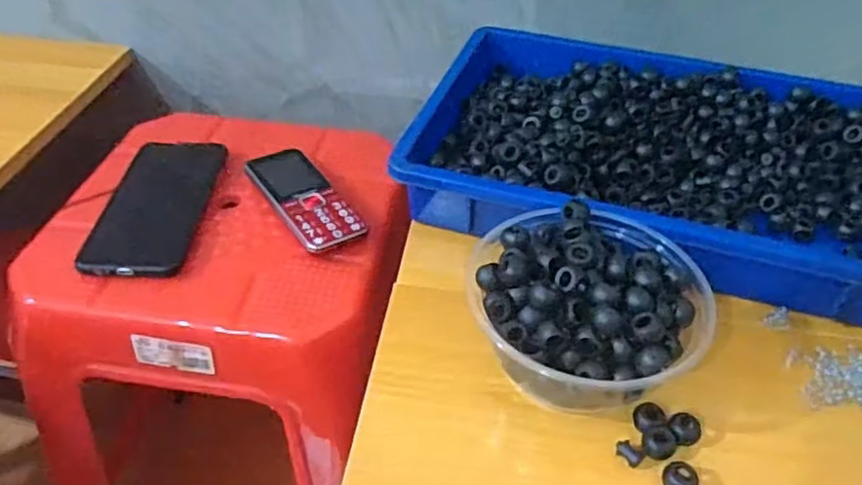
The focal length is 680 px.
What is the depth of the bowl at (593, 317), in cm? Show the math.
Edges: (469, 300), (715, 300)
Physical size parallel to the image plane ≈ 14.4 cm
Size in pixels = 715 - 469 = 246 px
Distance from the camera = focal length × physical size / size in pixels = 680 × 14.4 / 246 = 39.8 cm
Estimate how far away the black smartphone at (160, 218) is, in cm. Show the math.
Edges: (198, 142), (120, 276)
Physical size parallel to the image plane ≈ 12.6 cm
Size in pixels = √((198 - 120)² + (276 - 142)²) = 155 px
Distance from the camera = focal length × physical size / size in pixels = 680 × 12.6 / 155 = 55.3 cm
